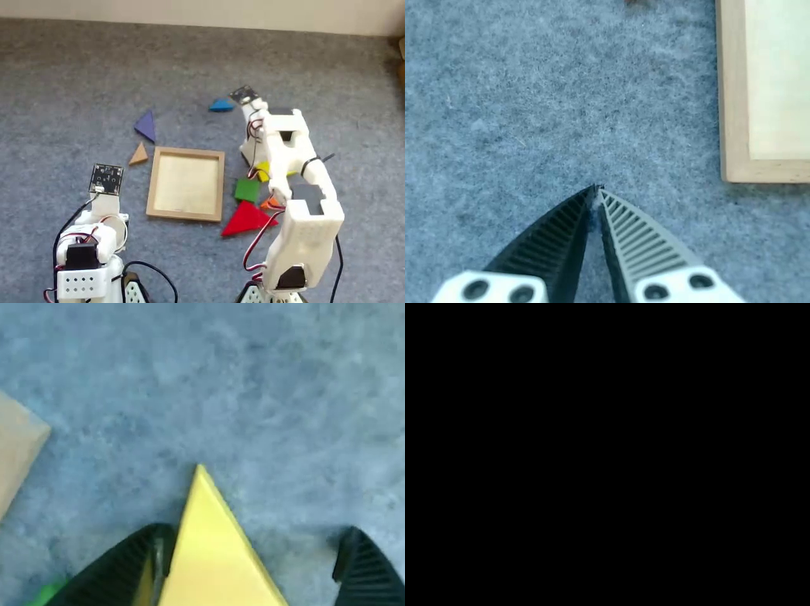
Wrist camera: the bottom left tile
From this vantage point, how far off is the surface at [309, 516]? I need it in cm. 11.8
From this vantage point, how far off is the yellow triangle @ [212, 585]? I need it in cm. 11.5
From this vantage point, how far off is the surface at [263, 331]? I need it in cm. 9.9
From this vantage point, how far off is the surface at [323, 427]? I need it in cm. 10.8
From this vantage point, how far off is the surface at [69, 498]? I need it in cm. 11.6
From this vantage point, how far off is the surface at [321, 416]? I need it in cm. 10.7
